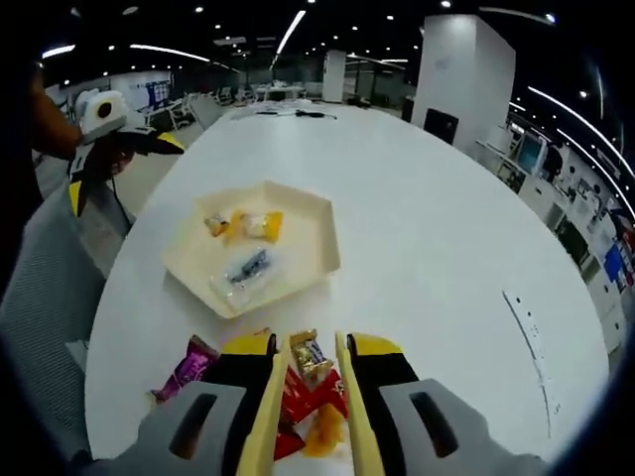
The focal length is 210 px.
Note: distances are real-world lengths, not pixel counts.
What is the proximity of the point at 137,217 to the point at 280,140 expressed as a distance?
0.456 meters

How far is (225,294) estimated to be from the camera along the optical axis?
0.193 metres

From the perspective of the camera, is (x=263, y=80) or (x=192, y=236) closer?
(x=192, y=236)

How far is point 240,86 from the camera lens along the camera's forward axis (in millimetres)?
4590

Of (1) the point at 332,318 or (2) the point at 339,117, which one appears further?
(2) the point at 339,117

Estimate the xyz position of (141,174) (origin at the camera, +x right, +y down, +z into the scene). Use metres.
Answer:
(-2.746, -1.107, 2.373)

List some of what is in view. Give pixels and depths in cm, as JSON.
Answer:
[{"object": "cream hexagonal tray", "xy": [317, 233], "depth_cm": 26.9}, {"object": "gold-wrapped candy", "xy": [310, 354], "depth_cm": 16.1}, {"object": "white round table", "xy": [427, 248], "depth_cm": 27.3}]

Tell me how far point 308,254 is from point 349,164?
0.312m

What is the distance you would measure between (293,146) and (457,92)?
263.0cm

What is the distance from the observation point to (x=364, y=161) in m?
0.489

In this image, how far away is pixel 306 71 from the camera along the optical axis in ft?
14.639

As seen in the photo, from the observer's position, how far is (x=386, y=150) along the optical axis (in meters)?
0.583

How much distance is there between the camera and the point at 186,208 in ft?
1.024

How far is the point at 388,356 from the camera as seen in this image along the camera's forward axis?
0.253 feet

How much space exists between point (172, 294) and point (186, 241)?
0.235ft

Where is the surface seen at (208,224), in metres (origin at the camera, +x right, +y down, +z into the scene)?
(-0.148, -0.026, 0.270)

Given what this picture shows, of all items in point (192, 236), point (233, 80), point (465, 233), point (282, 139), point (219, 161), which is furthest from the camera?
point (233, 80)

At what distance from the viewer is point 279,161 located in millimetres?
456
